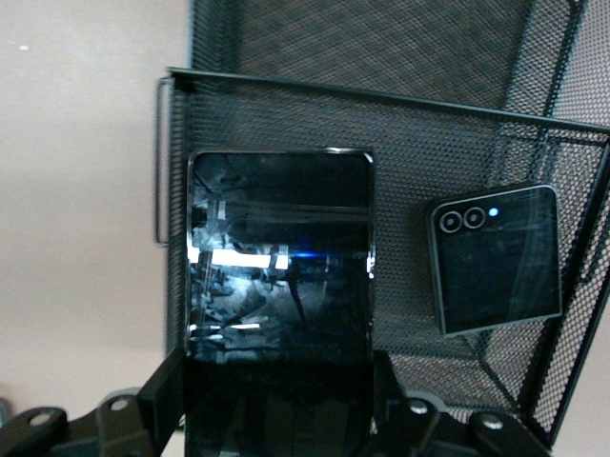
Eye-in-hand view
<question>Does the phone seen at (494,249) have a width larger than 0.2 metres?
Options: Yes | No</question>
<answer>No</answer>
